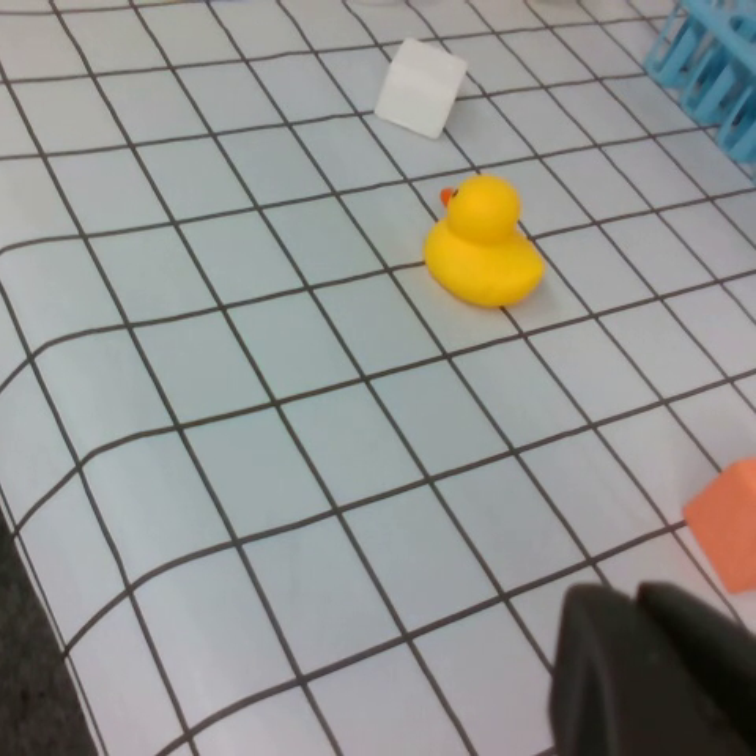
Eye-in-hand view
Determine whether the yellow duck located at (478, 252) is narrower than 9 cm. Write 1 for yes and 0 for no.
1

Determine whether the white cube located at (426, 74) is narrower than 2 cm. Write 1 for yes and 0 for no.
0

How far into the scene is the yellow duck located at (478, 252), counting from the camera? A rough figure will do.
39 cm

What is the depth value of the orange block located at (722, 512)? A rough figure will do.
34 cm

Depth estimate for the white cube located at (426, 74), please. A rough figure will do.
45 cm

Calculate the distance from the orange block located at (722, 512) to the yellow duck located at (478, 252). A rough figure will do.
13 cm

